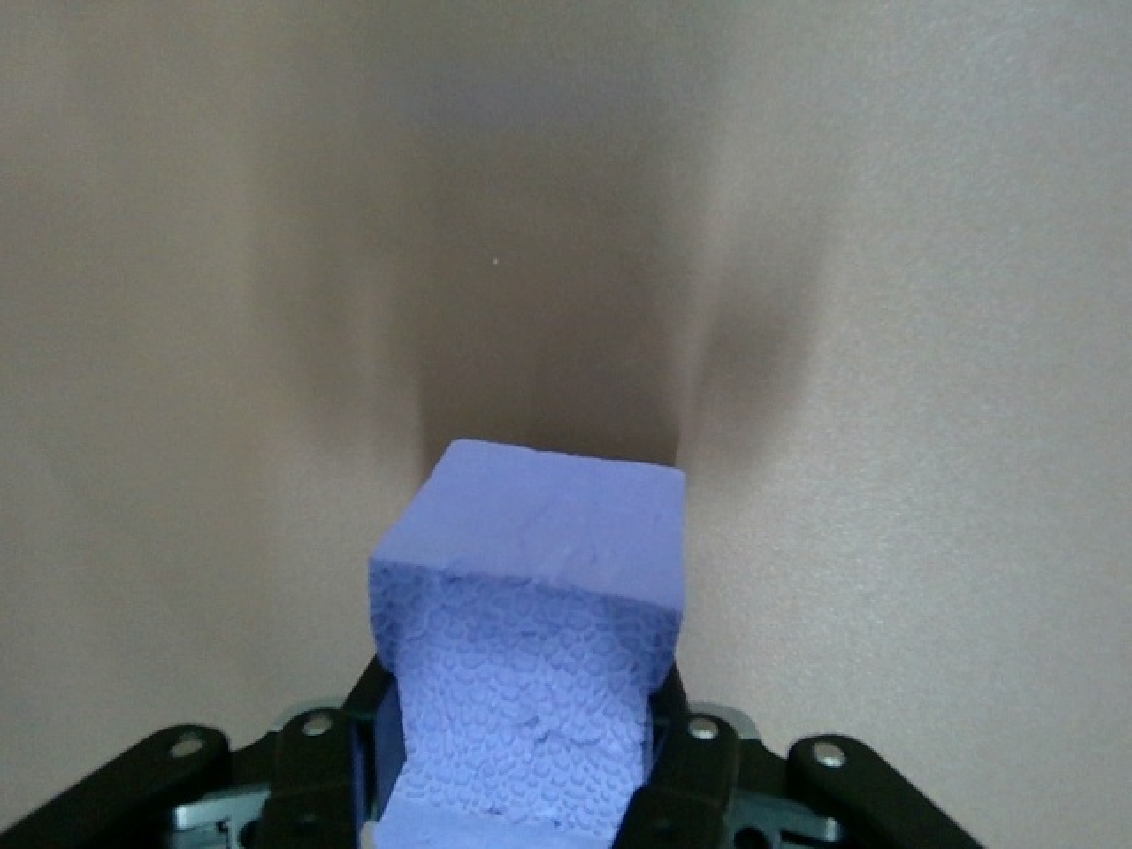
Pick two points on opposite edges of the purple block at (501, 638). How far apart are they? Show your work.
Physical size ~ 5.4 cm
Edges: (374, 622), (670, 661)
Size in pixels = sqrt((670 - 374)**2 + (661 - 622)**2) = 299 px
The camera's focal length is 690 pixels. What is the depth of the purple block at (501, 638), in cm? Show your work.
Depth = focal length * physical size / size in pixels = 690 * 5.4 / 299 = 12.5 cm
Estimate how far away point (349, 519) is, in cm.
20.8
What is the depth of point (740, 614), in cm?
18.8
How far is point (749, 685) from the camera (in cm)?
19.3
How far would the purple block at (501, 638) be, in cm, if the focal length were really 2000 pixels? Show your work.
Depth = focal length * physical size / size in pixels = 2000 * 5.4 / 299 = 36.1 cm
